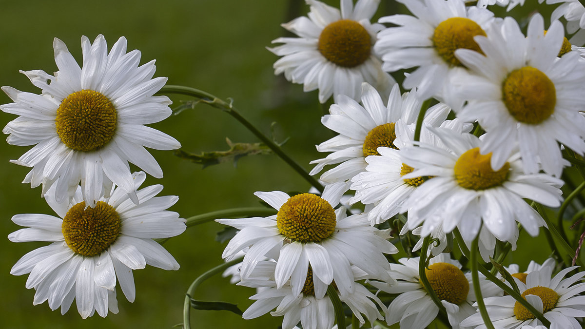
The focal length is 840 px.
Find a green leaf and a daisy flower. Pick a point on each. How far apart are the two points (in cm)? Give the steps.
Green leaf: at (227, 154), depth: about 38.0 cm
Daisy flower: at (309, 241), depth: about 29.4 cm
Gap in the image plane: about 4.8 cm
Depth gap = 38.0 - 29.4 = 8.6 cm
Distance = sqrt(gap in the image plane^2 + depth gap^2) = sqrt(4.8^2 + 8.6^2) = 9.8 cm
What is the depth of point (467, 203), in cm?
24.3
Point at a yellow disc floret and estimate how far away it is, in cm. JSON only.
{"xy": [86, 121], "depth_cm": 30.5}
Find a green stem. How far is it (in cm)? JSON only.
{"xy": [245, 124], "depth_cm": 37.5}
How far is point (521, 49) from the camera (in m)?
0.248
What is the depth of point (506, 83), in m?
0.246
